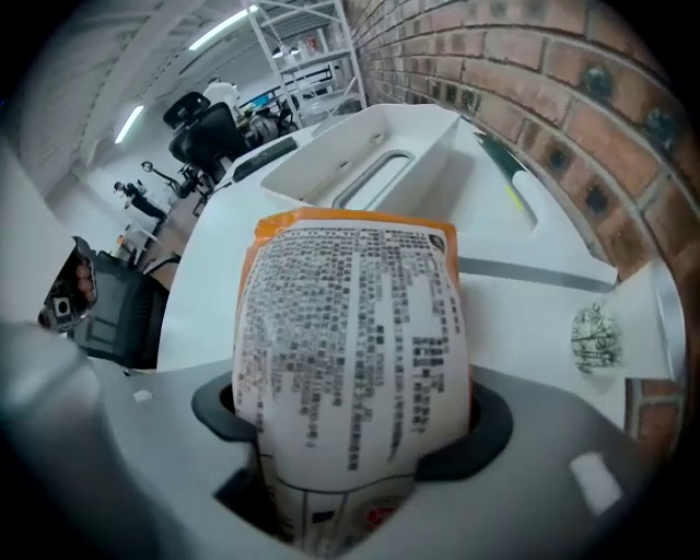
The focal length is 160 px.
Where along the depth axis is the spot at (371, 431), counting from the camera (centimeters)? Answer in JSON.
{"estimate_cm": 4.4}
